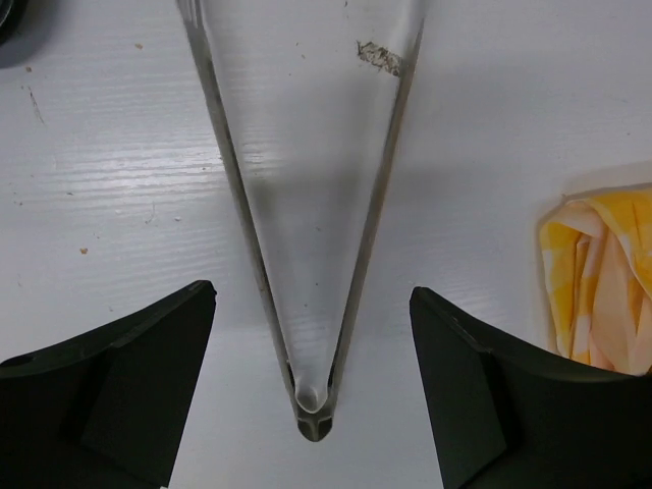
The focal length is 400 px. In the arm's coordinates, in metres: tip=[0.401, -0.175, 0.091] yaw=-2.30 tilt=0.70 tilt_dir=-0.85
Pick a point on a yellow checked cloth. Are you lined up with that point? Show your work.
Yellow checked cloth: at (596, 241)
Going straight down, the gripper lands at: (301, 253)
Gap right in the image: about 0.156 m
Gap up in the image: about 0.010 m
Image right, in the arm's axes = (cos(yaw), sin(yaw)) = (cos(-2.30), sin(-2.30)) = (-0.666, -0.746)
Image up, in the arm's axes = (-sin(yaw), cos(yaw)) = (0.746, -0.666)
Move = gap right * image right + gap up * image up = 0.156 * (-0.666, -0.746) + 0.010 * (0.746, -0.666) = (-0.096, -0.123) m
Goal = tip + move = (0.401, -0.175) + (-0.096, -0.123) = (0.305, -0.298) m
Length of the move = sqrt((-0.096)^2 + (-0.123)^2) = 0.156 m
Lined up (within 0.02 m)? 0.156 >= 0.02, so no
